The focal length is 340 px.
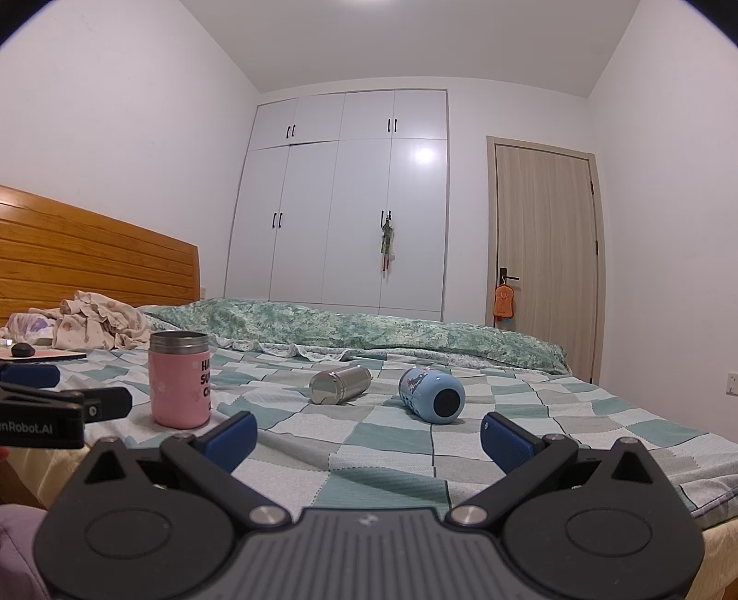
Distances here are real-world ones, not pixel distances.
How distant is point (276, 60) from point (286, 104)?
0.46 meters

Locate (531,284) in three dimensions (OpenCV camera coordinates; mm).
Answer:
(1100, -332, 2193)

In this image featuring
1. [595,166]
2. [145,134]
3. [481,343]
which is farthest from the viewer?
[595,166]

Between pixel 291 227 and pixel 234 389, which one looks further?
pixel 291 227

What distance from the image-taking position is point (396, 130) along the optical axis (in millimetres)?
2355

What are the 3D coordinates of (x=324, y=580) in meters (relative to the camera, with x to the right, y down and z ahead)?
(-0.007, 0.037, 0.040)

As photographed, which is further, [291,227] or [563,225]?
[291,227]

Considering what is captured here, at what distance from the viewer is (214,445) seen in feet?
0.32

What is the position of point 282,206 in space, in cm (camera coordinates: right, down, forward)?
(-71.2, -99.8, 252.4)

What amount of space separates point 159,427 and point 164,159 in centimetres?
212.2

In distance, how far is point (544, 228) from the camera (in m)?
2.17

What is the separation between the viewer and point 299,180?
98.25 inches

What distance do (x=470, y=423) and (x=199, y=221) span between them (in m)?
2.41

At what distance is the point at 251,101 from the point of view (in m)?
2.48

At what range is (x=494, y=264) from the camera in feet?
7.34

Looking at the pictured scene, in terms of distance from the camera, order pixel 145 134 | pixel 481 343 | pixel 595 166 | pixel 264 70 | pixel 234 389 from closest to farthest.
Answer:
pixel 234 389, pixel 481 343, pixel 145 134, pixel 595 166, pixel 264 70

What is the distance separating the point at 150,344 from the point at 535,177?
262.8 cm

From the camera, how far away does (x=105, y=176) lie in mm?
1268

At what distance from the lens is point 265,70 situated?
226.1cm

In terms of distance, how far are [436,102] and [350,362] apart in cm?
238.4

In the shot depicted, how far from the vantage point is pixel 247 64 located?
213.8 cm

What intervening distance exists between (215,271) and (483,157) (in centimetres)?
223.9

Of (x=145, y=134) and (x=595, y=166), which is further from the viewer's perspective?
(x=595, y=166)
